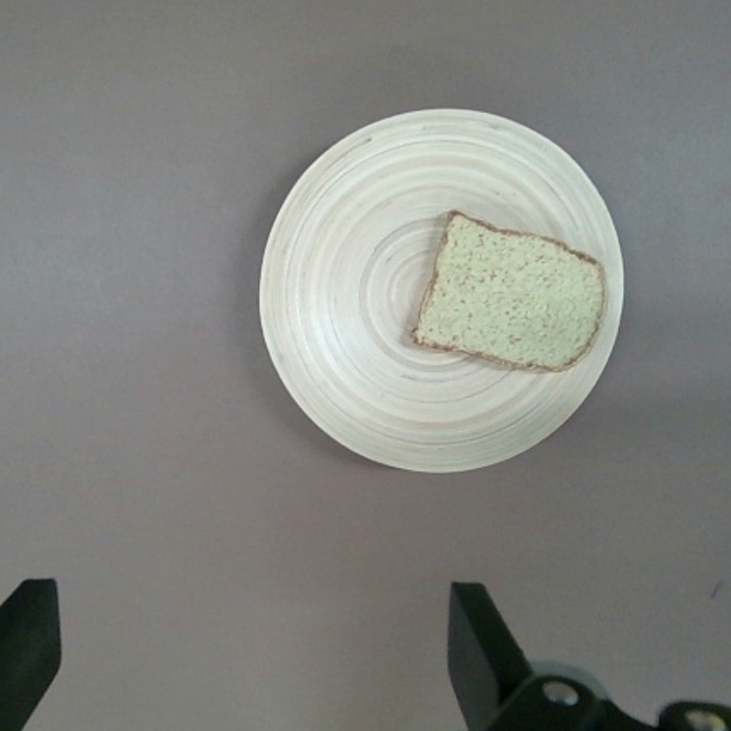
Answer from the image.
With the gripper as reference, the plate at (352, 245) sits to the right.
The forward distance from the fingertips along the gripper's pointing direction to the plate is 42 cm.
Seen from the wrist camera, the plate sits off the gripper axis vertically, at 13 cm up.
